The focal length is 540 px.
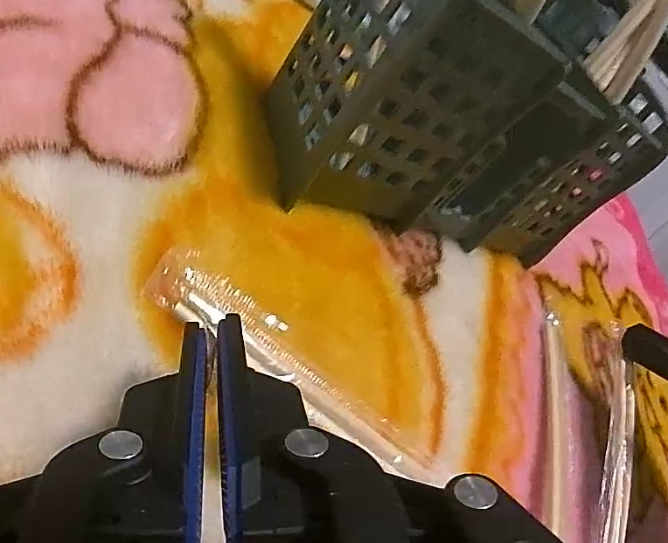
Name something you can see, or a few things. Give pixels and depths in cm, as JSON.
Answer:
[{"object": "dark green slotted utensil holder", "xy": [423, 111], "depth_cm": 18.6}]

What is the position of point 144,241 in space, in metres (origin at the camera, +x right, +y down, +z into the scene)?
(-0.058, -0.009, 0.159)

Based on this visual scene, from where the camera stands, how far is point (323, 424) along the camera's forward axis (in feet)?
0.531

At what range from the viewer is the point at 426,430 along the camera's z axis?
0.626 ft

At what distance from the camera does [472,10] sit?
0.149 metres

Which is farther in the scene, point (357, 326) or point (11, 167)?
point (357, 326)

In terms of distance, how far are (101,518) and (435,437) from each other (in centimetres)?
14.7

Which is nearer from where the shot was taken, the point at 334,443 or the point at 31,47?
the point at 334,443

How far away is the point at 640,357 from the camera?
252 mm

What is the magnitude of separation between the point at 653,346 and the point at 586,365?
0.055 m

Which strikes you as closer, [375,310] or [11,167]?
[11,167]

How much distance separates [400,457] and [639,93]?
22.6 centimetres

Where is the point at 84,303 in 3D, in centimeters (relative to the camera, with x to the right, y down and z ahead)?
(-6.8, 1.0, 13.7)

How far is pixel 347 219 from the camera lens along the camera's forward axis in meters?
0.225

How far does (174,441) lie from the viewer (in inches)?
3.24

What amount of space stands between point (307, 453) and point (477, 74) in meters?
0.144

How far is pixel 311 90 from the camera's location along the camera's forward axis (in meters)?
0.205

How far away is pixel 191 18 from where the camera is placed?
0.787 ft
